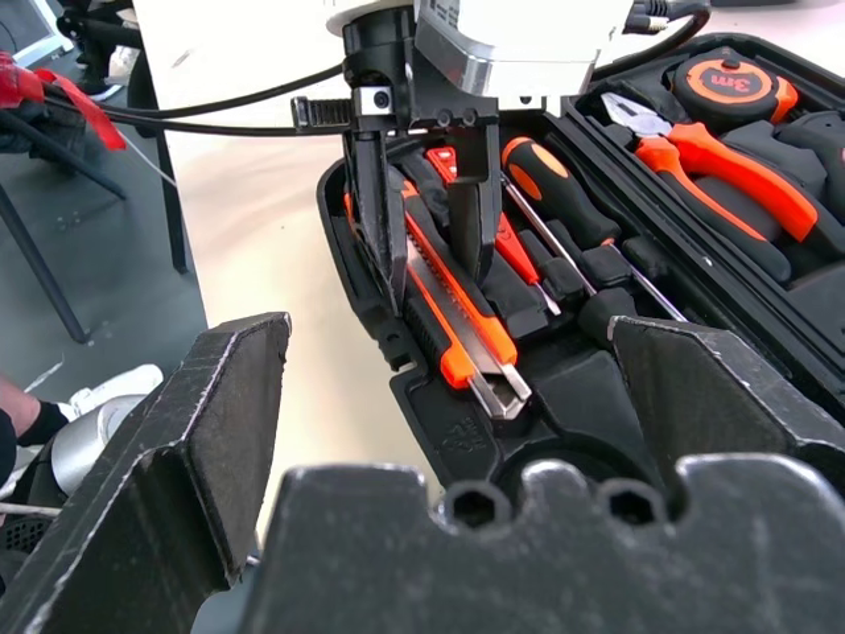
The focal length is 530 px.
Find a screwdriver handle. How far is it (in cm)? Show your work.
Location: (552, 190)
Edges: (540, 211), (574, 180)
Span in the image = √((574 − 540)² + (211 − 180)²) = 46 px
Physical span ≈ 2.3 cm
Distance = focal length × physical span ÷ span in the image = 530 × 2.3 ÷ 46 = 26.5 cm
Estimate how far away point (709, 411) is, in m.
0.071
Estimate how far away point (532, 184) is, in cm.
27.3
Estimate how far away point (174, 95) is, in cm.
40.6
